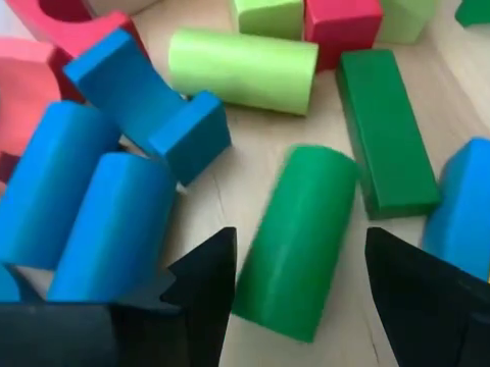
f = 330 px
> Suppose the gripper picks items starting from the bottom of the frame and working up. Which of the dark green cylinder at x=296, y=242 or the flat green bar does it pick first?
the dark green cylinder
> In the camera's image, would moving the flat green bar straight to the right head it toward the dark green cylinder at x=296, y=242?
no
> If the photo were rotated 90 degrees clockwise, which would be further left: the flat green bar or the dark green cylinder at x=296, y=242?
the dark green cylinder
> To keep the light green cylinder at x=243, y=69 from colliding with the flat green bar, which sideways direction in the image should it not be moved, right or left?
right
